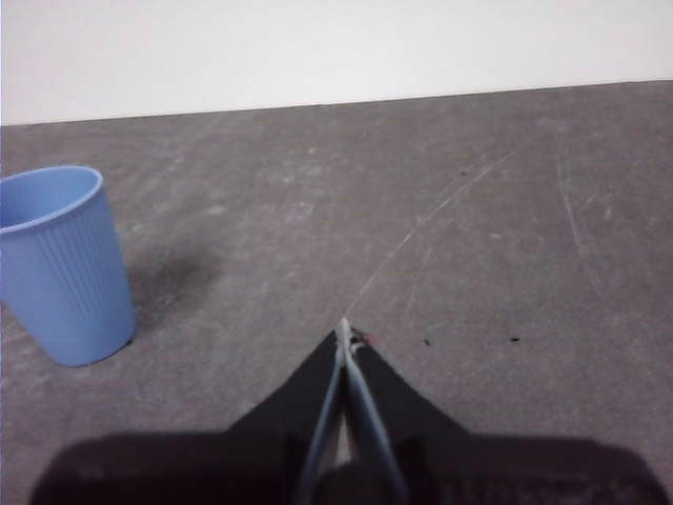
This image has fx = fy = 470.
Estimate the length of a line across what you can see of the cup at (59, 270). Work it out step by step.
Physical size ≈ 12.4 cm
Edge pixels: (38, 170), (80, 365)
Size in pixels = sqrt((80 - 38)^2 + (365 - 170)^2) = 199 px
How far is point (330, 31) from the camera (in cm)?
67.1
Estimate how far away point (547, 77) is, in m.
0.686
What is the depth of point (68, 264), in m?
0.256
